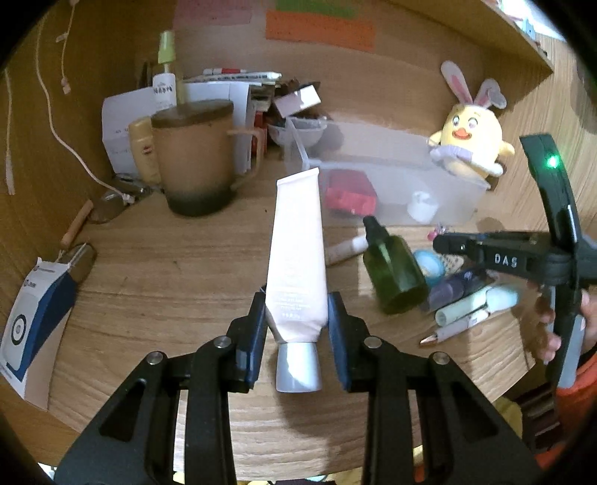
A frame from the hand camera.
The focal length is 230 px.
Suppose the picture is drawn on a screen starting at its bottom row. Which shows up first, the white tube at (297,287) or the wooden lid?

the white tube

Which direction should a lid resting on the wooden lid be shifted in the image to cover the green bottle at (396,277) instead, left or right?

right

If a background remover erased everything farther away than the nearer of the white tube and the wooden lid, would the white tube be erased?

no

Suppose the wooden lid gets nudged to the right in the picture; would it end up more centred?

yes

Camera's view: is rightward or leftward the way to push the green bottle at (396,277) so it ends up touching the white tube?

leftward

